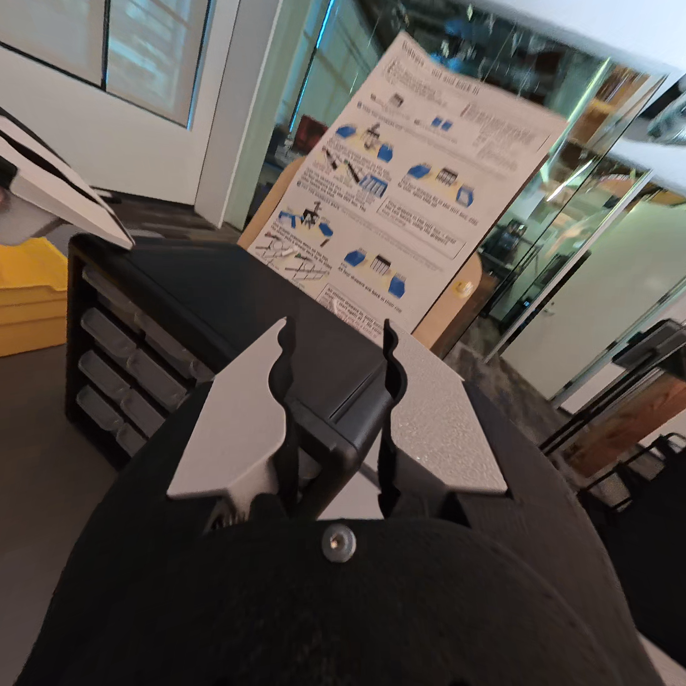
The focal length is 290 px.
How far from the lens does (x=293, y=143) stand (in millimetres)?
3368

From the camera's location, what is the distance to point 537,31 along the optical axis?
192.9 centimetres

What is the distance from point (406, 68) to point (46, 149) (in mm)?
474

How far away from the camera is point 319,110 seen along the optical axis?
4036 millimetres

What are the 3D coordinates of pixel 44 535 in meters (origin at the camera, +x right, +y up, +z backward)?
(-0.241, -0.156, -0.233)

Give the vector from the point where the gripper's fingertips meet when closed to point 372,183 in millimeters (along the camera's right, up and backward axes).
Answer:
(43, 216, -260)

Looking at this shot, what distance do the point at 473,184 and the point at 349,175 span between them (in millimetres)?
173

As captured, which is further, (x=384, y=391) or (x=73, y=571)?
(x=384, y=391)

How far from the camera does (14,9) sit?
168.6 centimetres

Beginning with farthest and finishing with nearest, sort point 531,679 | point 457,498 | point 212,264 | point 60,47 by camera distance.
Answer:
point 60,47 > point 212,264 > point 457,498 > point 531,679

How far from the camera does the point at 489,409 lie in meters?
0.08

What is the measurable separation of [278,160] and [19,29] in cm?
197.8

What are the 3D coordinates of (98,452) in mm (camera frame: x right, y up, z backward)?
(-250, -112, -294)

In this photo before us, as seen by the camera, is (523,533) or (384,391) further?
(384,391)

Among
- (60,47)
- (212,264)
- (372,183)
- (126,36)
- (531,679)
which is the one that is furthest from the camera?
(126,36)

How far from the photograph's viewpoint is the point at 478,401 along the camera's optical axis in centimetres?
8.4

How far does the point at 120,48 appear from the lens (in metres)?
2.13

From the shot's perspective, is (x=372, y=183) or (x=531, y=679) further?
(x=372, y=183)

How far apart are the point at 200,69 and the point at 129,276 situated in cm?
355.0

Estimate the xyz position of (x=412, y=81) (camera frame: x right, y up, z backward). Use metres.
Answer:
(0.105, 0.394, -0.434)

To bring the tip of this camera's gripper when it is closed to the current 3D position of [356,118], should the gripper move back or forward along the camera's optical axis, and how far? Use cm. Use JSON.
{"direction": "forward", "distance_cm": 28.2}

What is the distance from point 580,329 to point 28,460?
14.911 feet

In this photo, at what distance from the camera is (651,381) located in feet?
7.21

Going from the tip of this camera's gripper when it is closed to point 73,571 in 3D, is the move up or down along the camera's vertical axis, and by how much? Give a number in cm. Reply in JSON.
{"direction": "down", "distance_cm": 5.3}

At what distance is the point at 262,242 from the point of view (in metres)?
0.45

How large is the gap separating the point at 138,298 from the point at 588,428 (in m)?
3.22

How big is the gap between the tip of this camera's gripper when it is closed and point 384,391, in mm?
104
